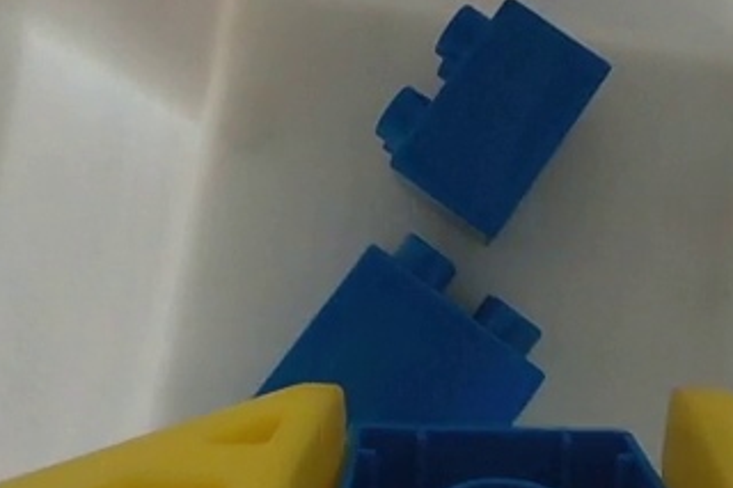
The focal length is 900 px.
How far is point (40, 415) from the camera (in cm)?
10.9
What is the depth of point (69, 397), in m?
0.117
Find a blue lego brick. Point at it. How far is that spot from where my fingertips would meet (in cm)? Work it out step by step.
Where the fingertips would meet: pixel (509, 433), depth ≈ 9.5 cm
Blue lego brick: pixel (475, 145), depth ≈ 13.1 cm
Forward = object depth - fingertip depth = 13.1 - 9.5 = 3.6 cm
Right of the fingertips ≈ -0.5 cm
Down from the fingertips ≈ -3.1 cm
Straight-line distance = √(forward² + right² + down²) = √(3.6² + (-0.5)² + (-3.1)²) = 4.8 cm
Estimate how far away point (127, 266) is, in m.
0.131
